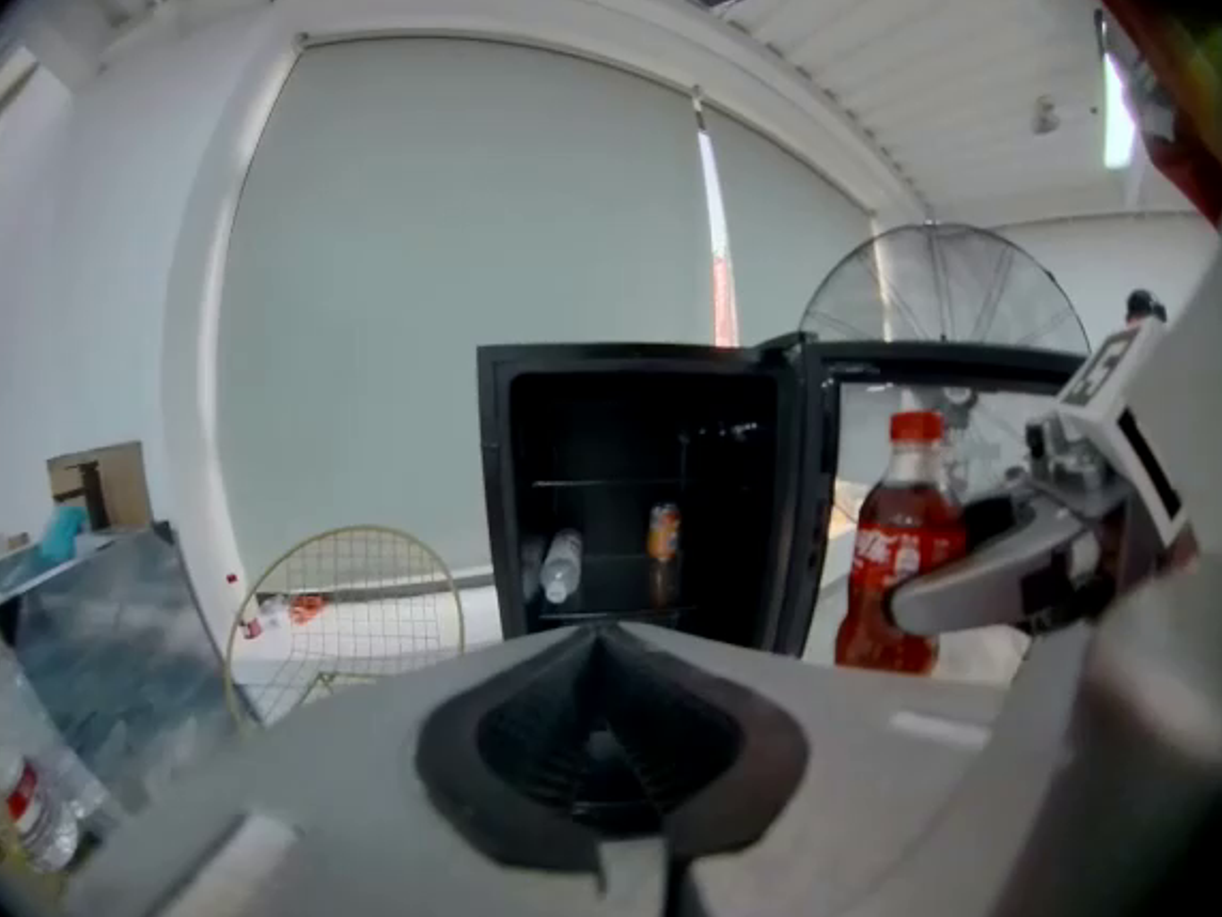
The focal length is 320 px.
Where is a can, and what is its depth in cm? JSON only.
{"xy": [665, 520], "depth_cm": 63.4}
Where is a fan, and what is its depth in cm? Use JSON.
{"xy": [362, 603], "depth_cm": 89.7}
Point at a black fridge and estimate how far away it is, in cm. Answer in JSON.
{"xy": [599, 437], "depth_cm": 64.7}
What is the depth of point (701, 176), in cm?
105.3
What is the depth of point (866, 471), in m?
0.288
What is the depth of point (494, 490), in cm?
35.3
